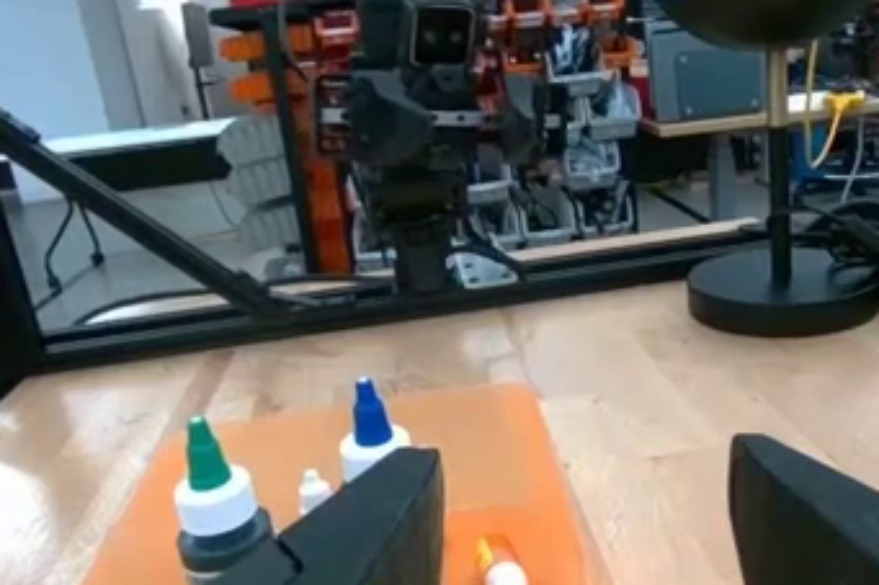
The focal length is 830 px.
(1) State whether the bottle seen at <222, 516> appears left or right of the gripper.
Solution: left
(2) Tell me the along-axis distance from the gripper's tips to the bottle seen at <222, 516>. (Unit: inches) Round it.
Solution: approx. 7 in
